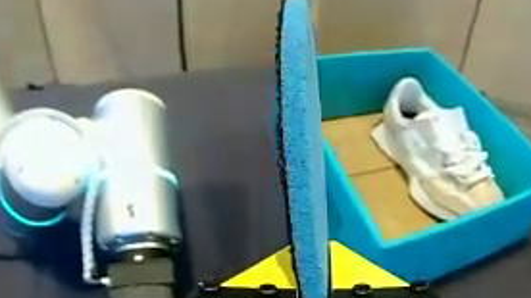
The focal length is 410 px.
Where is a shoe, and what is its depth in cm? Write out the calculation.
Location: (429, 141)
Endpoints: (405, 171), (468, 129)
Span in pixels = √((468 − 405)² + (171 − 129)²) = 76 px
Physical span ≈ 11.7 cm
Depth = focal length × physical span / span in pixels = 410 × 11.7 / 76 = 63.1 cm
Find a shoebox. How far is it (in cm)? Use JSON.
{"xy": [378, 181], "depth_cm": 64.1}
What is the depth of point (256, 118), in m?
0.757
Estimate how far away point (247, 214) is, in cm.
56.8
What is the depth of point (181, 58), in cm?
167.6
